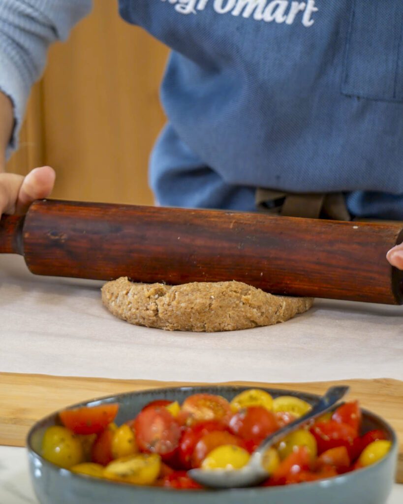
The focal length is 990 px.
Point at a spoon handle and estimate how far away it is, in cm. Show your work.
Pixel: (309, 416)
Endpoints: (255, 453), (347, 386)
Size in pixels = √((347 − 255)² + (453 − 386)²) = 114 px
True size ≈ 6.2 cm
Distance from the camera = focal length × true size / size in pixels = 990 × 6.2 / 114 = 53.8 cm
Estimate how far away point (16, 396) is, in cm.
76.1
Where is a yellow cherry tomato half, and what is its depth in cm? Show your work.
Pixel: (134, 469)
Endpoints: (103, 473), (160, 466)
Size in pixels = √((160 − 103)² + (473 − 466)²) = 57 px
True size ≈ 2.9 cm
Distance from the camera = focal length × true size / size in pixels = 990 × 2.9 / 57 = 50.4 cm
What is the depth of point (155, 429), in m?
0.532
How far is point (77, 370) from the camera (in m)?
0.818
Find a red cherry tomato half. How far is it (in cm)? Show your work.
Pixel: (88, 418)
Endpoints: (62, 423), (117, 413)
Size in pixels = √((117 − 62)² + (423 − 413)²) = 56 px
True size ≈ 3.1 cm
Distance from the camera = focal length × true size / size in pixels = 990 × 3.1 / 56 = 54.8 cm
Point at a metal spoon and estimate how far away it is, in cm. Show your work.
Pixel: (257, 457)
Endpoints: (211, 488), (347, 388)
Size in pixels = √((347 − 211)² + (488 − 388)²) = 169 px
True size ≈ 8.3 cm
Distance from the camera = focal length × true size / size in pixels = 990 × 8.3 / 169 = 48.6 cm
